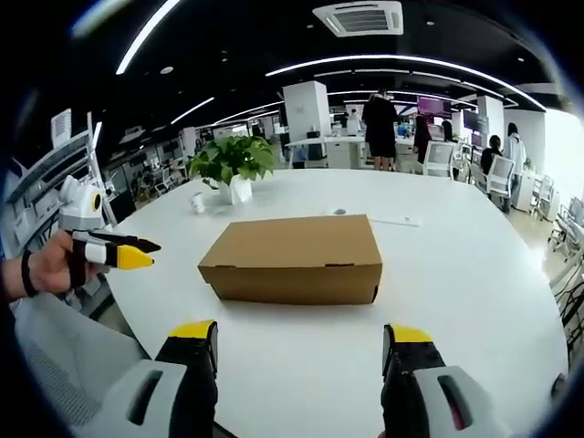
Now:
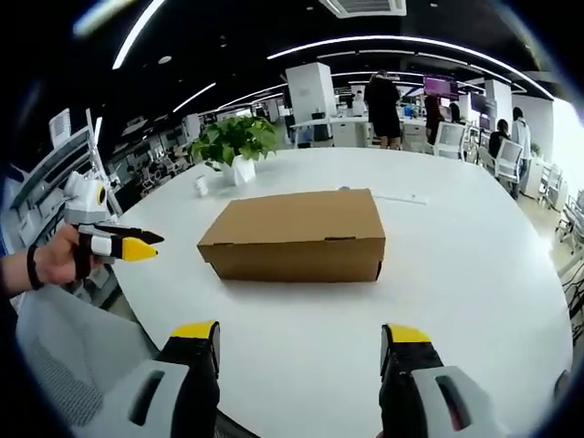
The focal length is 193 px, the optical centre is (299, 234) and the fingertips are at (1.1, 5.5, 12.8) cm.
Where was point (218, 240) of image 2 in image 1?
[220, 262]
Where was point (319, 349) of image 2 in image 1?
[319, 367]
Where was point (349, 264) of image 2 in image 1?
[348, 288]
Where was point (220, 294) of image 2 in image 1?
[220, 314]
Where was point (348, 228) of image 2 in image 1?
[346, 254]
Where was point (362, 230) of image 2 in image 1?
[360, 256]
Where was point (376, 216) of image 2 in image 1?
[373, 242]
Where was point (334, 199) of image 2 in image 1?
[332, 224]
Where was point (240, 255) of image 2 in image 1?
[241, 277]
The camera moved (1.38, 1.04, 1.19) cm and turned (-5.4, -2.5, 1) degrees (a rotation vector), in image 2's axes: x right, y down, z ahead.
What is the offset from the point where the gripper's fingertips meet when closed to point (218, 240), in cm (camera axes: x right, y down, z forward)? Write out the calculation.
In image 1: (220, 262)
Lens distortion: too large to triangulate
Depth by eye ≈ 29.4 cm
Right of the camera ≈ -13.1 cm
Down from the camera ≈ 1.0 cm
Offset = (right, down, depth) - fingertips = (-13.1, 1.0, 29.4) - (1.1, 5.5, 12.8) = (-14.2, -4.5, 16.6) cm
Between the fingers? no
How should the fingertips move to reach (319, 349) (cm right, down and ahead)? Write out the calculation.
In image 1: (319, 367)
Lens distortion: too large to triangulate
Depth by eye ≈ 21.4 cm
Right of the camera ≈ 2.6 cm
Down from the camera ≈ 14.6 cm
Offset = (right, down, depth) - fingertips = (2.6, 14.6, 21.4) - (1.1, 5.5, 12.8) = (1.5, 9.1, 8.6) cm
Between the fingers? no
